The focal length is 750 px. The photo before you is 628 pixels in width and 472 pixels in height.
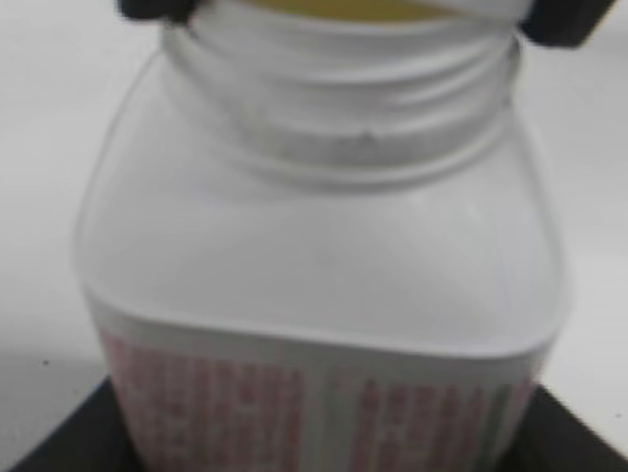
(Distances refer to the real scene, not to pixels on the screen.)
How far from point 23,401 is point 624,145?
20.7cm

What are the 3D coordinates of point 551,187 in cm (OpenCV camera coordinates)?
(6.9, -1.4, 22.1)

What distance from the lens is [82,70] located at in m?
0.256

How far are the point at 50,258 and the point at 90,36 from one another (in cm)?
11.0

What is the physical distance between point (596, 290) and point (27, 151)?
6.60 inches

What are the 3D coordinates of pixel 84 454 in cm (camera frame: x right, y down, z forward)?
(-2.4, 2.3, 8.2)

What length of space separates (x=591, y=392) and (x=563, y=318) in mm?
19

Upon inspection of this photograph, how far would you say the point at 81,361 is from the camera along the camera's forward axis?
0.579 ft

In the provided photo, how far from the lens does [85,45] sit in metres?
0.267

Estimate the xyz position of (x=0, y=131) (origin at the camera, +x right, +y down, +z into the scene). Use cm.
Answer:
(-9.6, -3.2, 22.9)

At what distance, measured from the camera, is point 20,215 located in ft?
0.674

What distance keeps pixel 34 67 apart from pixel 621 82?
22.0 cm

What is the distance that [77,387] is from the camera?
0.172 meters

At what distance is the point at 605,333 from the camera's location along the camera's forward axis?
0.200 m

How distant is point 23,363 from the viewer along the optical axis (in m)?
0.175

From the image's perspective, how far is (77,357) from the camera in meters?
0.177

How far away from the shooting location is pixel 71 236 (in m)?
0.199
